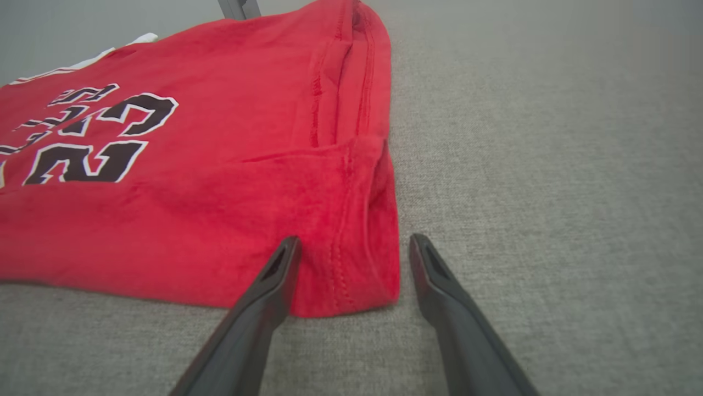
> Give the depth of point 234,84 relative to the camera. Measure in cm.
Close to 18.5 centimeters.
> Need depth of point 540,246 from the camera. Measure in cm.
Approximately 9.7 centimeters.
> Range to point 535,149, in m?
Estimated at 0.124 meters.
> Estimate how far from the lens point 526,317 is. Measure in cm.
Roughly 8.6 centimeters from the viewpoint.
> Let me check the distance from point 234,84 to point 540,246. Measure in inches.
That's roughly 7.9 inches.
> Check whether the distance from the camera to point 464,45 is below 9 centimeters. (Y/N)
N
